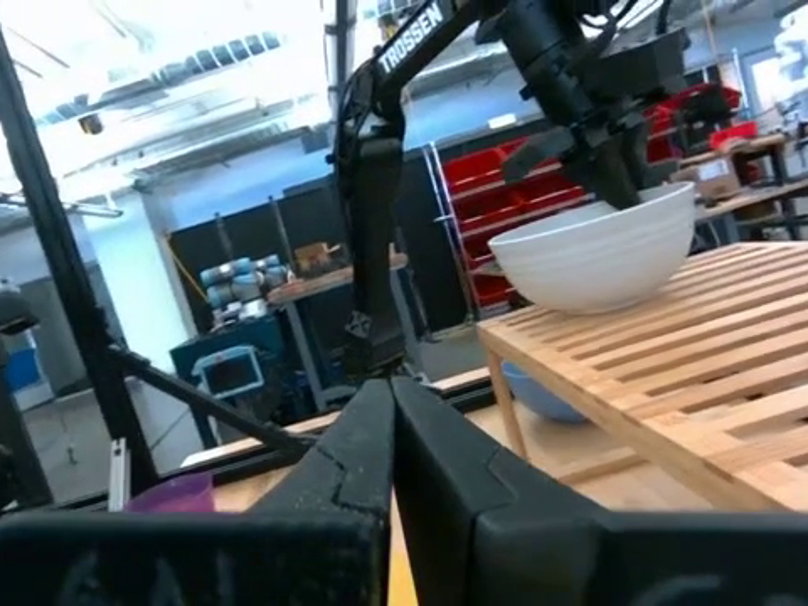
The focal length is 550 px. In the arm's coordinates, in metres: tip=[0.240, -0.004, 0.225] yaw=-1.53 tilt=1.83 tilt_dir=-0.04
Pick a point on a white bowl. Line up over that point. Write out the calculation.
White bowl: pixel (600, 253)
Spot straight below the gripper: below the picture
Error right in the picture: about 0.154 m
Error up in the picture: about 0.225 m
Picture right, in the arm's axes = (cos(yaw), sin(yaw)) = (cos(-1.53), sin(-1.53)) = (0.041, -0.999)
Picture up, in the arm's axes = (-sin(yaw), cos(yaw)) = (0.999, 0.041)
Move = error right * picture right + error up * picture up = 0.154 * (0.041, -0.999) + 0.225 * (0.999, 0.041) = (0.231, -0.145) m
Goal = tip + move = (0.240, -0.004) + (0.231, -0.145) = (0.471, -0.149) m
Length of the move = sqrt(0.231^2 + (-0.145)^2) = 0.273 m
Lined up to begin with (within 0.02 m)? 0.273 >= 0.02, so no
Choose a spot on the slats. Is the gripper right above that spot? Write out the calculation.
Slats: pixel (701, 362)
Spot straight below the gripper: below the picture
Error right in the picture: about 0.153 m
Error up in the picture: about 0.152 m
Picture right, in the arm's axes = (cos(yaw), sin(yaw)) = (cos(-1.53), sin(-1.53)) = (0.041, -0.999)
Picture up, in the arm's axes = (-sin(yaw), cos(yaw)) = (0.999, 0.041)
Move = error right * picture right + error up * picture up = 0.153 * (0.041, -0.999) + 0.152 * (0.999, 0.041) = (0.158, -0.147) m
Goal = tip + move = (0.240, -0.004) + (0.158, -0.147) = (0.398, -0.151) m
Length of the move = sqrt(0.158^2 + (-0.147)^2) = 0.216 m
Lined up (within 0.02 m)? 0.216 >= 0.02, so no
